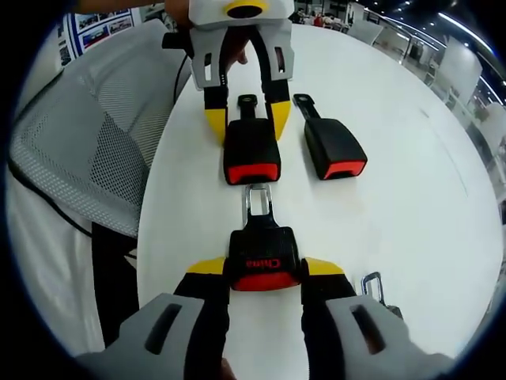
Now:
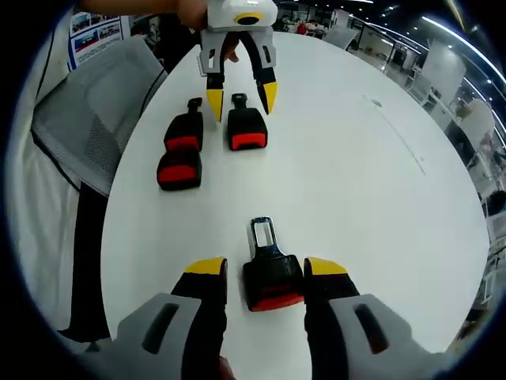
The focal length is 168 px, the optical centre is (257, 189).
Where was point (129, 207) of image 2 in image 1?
[179, 263]
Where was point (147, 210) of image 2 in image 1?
hidden
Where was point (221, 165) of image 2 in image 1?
[315, 200]
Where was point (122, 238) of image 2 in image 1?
hidden
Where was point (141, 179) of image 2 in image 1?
[191, 216]
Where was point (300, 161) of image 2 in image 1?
[390, 192]
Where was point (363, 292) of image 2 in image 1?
[425, 320]
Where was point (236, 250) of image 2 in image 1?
hidden
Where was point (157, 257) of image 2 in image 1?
[243, 334]
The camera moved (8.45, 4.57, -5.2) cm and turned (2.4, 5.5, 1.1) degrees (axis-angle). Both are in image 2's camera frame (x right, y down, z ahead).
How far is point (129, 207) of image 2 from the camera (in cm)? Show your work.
Match in image 1: (179, 263)
Lens distortion: too large to triangulate
Depth by eye: about 16.4 cm
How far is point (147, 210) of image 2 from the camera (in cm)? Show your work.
Match in image 1: hidden, so can't triangulate
Depth by eye: about 16.5 cm
